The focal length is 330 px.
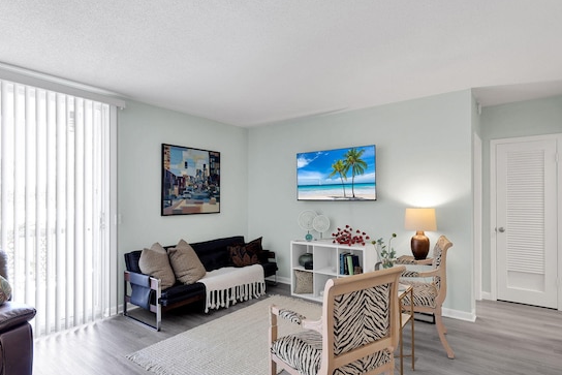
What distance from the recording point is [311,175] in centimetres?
473

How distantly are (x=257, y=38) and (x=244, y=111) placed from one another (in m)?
2.07

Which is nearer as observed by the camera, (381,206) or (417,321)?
(417,321)

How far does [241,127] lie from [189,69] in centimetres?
243

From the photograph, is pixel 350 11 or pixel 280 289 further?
pixel 280 289

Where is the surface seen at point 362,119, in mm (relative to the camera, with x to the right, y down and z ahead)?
(1099, -915, 4357)

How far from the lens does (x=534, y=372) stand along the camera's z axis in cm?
235

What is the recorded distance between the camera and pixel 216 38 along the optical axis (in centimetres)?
251

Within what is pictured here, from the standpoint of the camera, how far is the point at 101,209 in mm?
3761

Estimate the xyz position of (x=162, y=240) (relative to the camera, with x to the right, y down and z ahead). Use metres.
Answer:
(-1.54, 0.70, 4.33)

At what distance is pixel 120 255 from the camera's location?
392 centimetres

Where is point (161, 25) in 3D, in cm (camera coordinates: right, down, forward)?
(-82, -112, 233)

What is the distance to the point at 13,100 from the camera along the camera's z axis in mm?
3177

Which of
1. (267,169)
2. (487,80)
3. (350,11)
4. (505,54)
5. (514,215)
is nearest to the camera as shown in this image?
(350,11)

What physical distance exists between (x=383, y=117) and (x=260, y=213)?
249cm

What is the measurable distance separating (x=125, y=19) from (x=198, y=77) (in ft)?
3.57

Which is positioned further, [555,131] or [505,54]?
[555,131]

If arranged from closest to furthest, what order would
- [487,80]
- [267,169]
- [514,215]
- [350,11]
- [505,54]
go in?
[350,11], [505,54], [487,80], [514,215], [267,169]

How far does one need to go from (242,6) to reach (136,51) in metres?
1.13

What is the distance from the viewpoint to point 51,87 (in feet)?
10.9

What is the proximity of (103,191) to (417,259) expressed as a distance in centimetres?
362

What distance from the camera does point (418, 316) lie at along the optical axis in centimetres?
355

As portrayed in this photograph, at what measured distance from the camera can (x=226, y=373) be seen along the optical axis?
248 cm
